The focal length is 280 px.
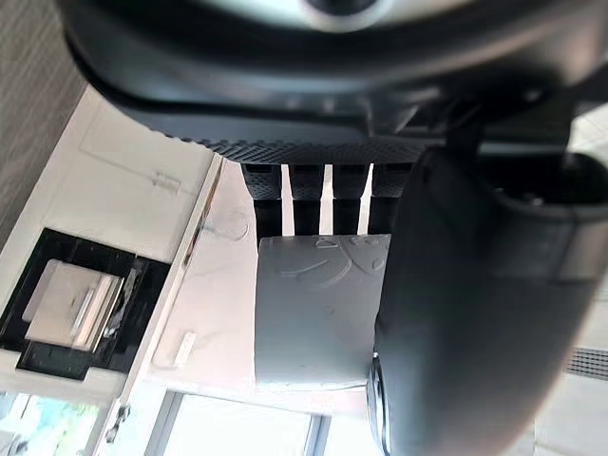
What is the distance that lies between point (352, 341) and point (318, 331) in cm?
1.2

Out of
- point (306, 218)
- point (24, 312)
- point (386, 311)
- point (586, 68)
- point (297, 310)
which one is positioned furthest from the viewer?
point (24, 312)

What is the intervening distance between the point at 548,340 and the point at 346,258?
0.068m

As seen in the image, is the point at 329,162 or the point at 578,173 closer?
the point at 578,173

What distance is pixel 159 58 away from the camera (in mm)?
42

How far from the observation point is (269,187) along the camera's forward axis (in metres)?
0.119

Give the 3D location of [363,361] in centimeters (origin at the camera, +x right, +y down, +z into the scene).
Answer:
(1.4, 3.8, 9.1)

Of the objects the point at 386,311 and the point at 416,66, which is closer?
the point at 416,66

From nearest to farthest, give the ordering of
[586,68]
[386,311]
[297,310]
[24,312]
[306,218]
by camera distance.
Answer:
1. [586,68]
2. [386,311]
3. [297,310]
4. [306,218]
5. [24,312]

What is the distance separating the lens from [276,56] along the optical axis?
41 mm

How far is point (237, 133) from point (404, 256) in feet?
0.133

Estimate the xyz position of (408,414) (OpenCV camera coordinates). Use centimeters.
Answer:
(1.9, 3.7, 6.1)

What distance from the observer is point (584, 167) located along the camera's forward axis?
0.041 meters

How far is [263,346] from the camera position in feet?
0.306

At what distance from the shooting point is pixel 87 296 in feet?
3.951

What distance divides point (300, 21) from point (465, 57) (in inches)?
0.91

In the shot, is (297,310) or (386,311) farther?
(297,310)

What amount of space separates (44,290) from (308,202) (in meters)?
1.484

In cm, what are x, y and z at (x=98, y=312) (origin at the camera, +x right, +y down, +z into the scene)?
(-97.1, 30.8, 123.9)

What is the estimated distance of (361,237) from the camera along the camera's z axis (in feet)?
0.368

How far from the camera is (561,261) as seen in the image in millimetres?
37

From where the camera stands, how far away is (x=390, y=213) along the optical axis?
0.126 meters

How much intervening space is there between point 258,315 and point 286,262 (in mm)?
22
